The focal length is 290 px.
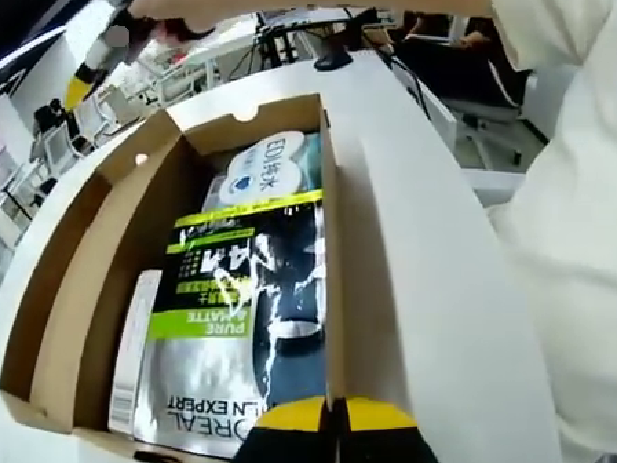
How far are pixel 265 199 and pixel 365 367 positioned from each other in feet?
0.445

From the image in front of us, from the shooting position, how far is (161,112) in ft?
0.884

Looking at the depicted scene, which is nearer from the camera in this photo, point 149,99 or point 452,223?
point 452,223

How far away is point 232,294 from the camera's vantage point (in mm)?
157

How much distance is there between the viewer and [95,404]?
0.394 feet

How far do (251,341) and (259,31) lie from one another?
0.928m

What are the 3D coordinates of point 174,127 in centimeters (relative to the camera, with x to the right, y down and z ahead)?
(-14.7, -11.8, 28.2)

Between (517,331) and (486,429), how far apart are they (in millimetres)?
74

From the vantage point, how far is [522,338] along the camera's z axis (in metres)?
0.155

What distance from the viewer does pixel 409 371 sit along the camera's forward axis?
166 mm

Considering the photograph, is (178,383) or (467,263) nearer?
(178,383)

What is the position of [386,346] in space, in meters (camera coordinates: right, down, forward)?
(0.053, 0.078, 0.182)

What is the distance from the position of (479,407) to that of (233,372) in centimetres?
15.3

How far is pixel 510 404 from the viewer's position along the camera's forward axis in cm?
12.9

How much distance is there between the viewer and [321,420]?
0.273ft

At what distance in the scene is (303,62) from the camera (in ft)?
2.220

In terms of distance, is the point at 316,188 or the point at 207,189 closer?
the point at 316,188
